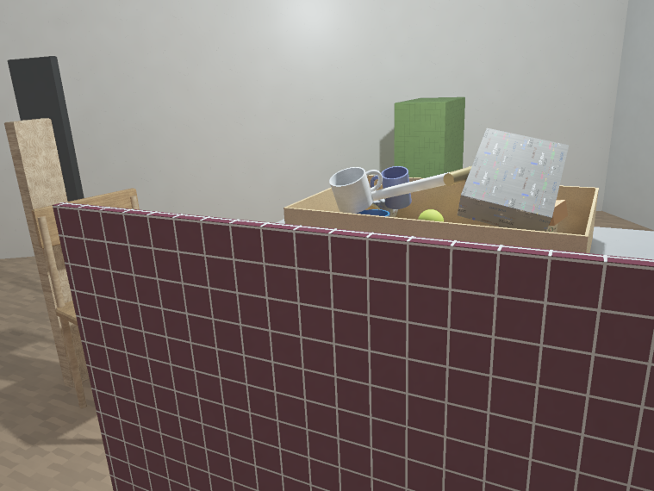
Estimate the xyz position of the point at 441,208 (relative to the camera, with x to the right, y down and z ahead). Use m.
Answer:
(0.305, -0.097, 1.374)

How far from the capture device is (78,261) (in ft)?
2.85

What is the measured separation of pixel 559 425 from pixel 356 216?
579 millimetres

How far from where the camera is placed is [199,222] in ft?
2.37

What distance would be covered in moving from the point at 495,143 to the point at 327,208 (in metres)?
0.43

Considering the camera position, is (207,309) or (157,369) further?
(157,369)

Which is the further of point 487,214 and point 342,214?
point 342,214

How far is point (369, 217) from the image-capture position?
1.04m

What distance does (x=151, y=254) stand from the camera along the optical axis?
2.574 feet

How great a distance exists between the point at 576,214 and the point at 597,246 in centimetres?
9.7

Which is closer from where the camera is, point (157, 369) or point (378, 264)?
point (378, 264)

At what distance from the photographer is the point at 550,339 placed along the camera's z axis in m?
0.55

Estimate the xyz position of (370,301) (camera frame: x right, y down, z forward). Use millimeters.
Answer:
(53, 68, 636)

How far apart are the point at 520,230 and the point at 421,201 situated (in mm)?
507

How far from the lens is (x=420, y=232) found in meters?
0.99

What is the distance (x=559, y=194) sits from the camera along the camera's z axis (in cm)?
122.3

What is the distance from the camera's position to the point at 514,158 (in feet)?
3.38
